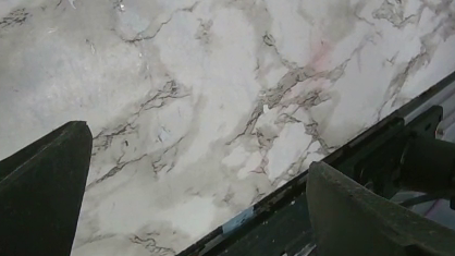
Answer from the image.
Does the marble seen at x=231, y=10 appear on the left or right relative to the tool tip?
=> Should be right.
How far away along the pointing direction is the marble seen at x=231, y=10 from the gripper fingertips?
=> 15.1 cm in the pointing direction.
